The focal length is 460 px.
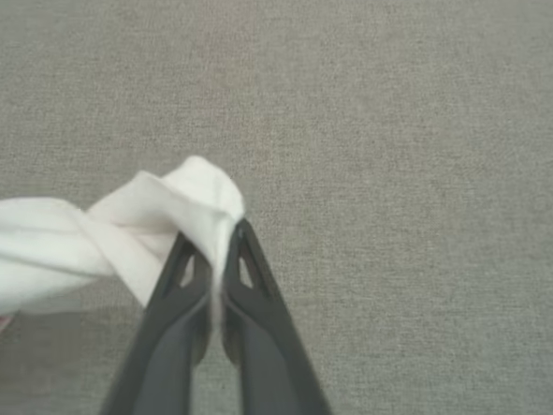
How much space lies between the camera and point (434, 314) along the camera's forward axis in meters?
0.229

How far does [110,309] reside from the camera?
0.709 feet

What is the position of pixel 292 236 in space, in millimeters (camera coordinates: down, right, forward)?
(15, 8, 241)

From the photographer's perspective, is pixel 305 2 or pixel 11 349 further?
pixel 305 2

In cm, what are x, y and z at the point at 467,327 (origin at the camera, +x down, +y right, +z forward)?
(5.4, 8.5, 22.7)

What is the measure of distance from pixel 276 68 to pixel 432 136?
10.2 centimetres

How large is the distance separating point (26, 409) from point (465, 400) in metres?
0.193

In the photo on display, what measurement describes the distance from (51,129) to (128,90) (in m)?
0.055

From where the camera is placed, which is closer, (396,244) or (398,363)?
(398,363)

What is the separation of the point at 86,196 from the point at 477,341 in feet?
0.674

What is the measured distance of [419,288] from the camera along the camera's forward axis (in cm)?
23.4

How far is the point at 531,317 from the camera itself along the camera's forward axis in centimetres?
23.3

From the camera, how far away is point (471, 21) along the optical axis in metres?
0.333

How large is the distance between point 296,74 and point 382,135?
0.068 meters

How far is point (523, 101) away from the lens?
29.6 centimetres

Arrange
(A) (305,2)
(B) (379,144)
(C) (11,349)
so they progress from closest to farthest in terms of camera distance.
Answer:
(C) (11,349)
(B) (379,144)
(A) (305,2)

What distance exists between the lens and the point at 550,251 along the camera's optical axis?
0.249 m

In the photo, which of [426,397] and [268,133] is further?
[268,133]

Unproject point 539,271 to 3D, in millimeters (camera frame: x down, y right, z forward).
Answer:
(30, 125, 244)

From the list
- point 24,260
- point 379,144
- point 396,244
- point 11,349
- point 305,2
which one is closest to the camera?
point 24,260

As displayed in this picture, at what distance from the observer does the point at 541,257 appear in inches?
9.74

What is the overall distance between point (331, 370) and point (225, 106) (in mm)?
159

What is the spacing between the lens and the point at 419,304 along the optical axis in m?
0.230
